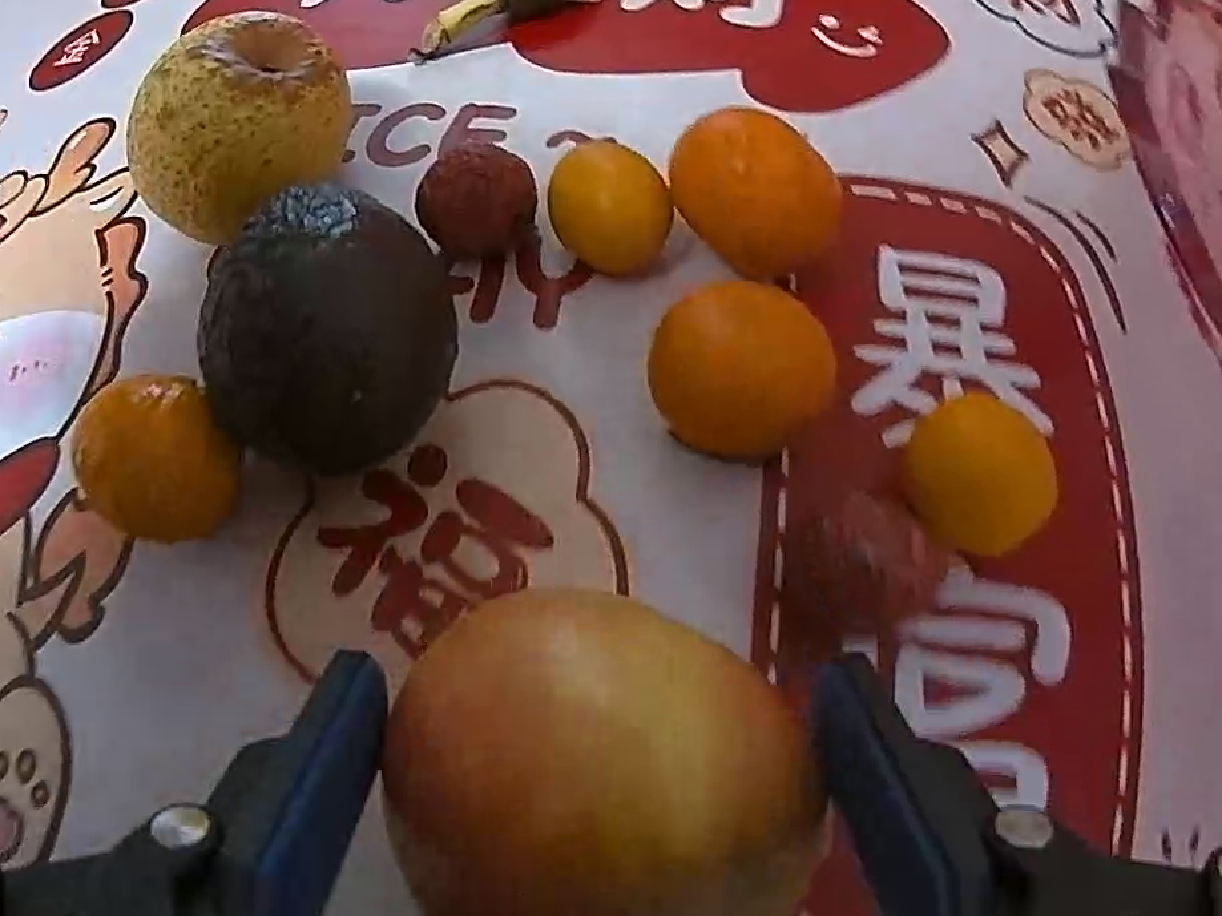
**Give me the width of the small orange fruit @ (741, 367), please. (Unit: cm) No need to be exact. Just the number.**
4

**Depth estimate for the small orange fruit @ (741, 367), please. (Unit: cm) No need to be exact. Just the number.**
16

